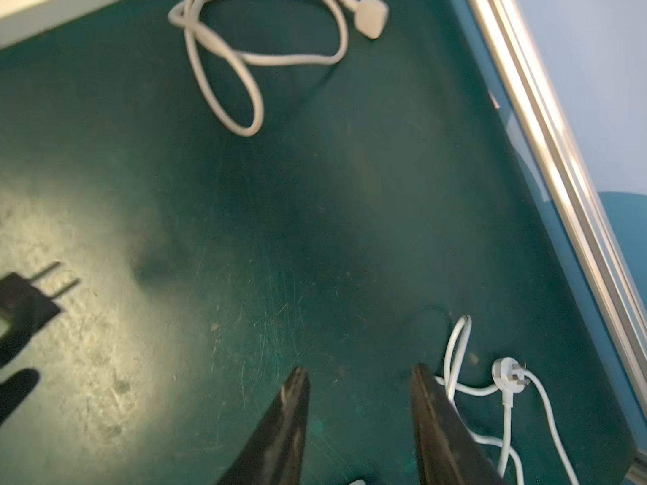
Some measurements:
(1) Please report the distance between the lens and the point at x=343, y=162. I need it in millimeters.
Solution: 323 mm
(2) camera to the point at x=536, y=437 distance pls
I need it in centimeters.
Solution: 35.2 cm
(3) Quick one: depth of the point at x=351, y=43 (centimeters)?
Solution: 33.1 cm
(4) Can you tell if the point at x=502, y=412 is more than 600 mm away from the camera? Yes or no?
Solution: no
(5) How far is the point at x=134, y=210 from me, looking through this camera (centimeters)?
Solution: 28.4 cm
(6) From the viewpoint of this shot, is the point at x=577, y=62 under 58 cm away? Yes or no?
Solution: yes
